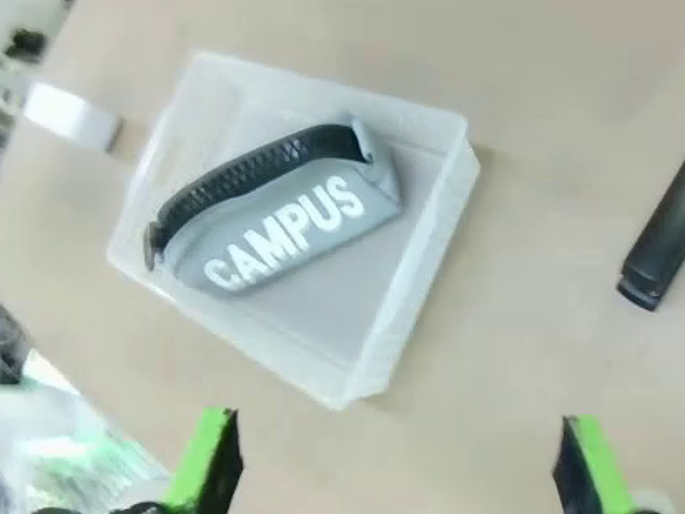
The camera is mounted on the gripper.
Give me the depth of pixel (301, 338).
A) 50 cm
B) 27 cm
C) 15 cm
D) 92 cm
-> A
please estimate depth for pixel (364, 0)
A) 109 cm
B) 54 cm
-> B
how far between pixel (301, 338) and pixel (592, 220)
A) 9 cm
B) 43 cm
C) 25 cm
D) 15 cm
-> C
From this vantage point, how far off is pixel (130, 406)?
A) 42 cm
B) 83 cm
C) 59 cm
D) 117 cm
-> C
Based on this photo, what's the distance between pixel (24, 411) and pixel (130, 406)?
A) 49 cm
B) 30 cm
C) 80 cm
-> B
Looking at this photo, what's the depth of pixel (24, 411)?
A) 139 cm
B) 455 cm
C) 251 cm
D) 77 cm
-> D
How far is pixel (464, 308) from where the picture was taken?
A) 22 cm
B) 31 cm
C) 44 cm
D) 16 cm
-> C
